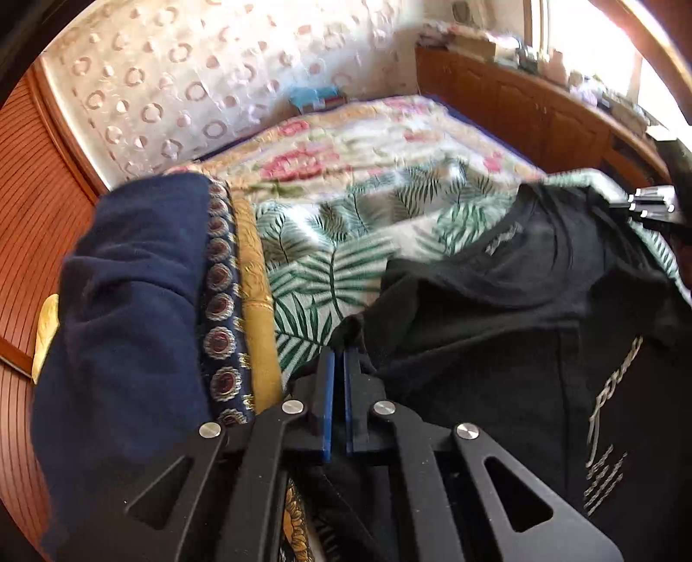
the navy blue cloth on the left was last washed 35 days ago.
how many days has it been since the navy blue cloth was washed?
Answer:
it's been 35 days since it was last washed.
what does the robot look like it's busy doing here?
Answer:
it seems to be handling or folding clothes on a bed.
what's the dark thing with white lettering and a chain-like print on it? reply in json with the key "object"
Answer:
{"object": "black garment"}
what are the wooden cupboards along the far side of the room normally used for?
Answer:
storing things
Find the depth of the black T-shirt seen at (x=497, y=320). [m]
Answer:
About 0.149 m.
